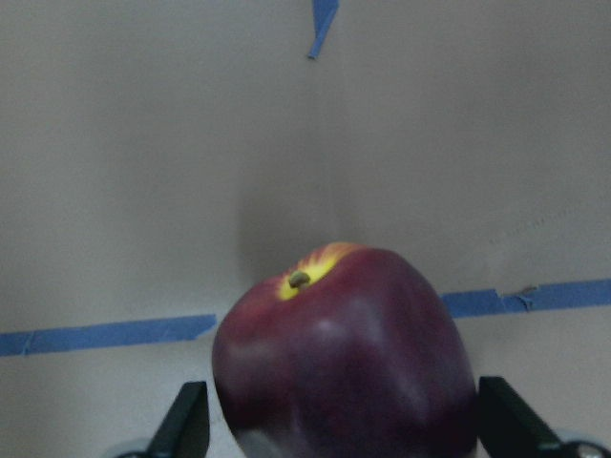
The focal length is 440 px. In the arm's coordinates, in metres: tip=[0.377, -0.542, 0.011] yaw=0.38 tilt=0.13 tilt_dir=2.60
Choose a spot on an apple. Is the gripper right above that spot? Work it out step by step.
Apple: pixel (344, 353)
Where the gripper would land: (340, 390)
Offset right in the image: about 0.003 m
Offset up in the image: about 0.024 m
Image right, in the arm's axes = (cos(yaw), sin(yaw)) = (cos(0.38), sin(0.38)) = (0.929, 0.371)
Image up, in the arm's axes = (-sin(yaw), cos(yaw)) = (-0.371, 0.929)
Move = offset right * image right + offset up * image up = 0.003 * (0.929, 0.371) + 0.024 * (-0.371, 0.929) = (-0.006, 0.023) m
Goal = tip + move = (0.377, -0.542) + (-0.006, 0.023) = (0.371, -0.519) m
Length of the move = sqrt((-0.006)^2 + 0.023^2) = 0.024 m
Lined up (within 0.02 m)? 0.024 >= 0.02, so no
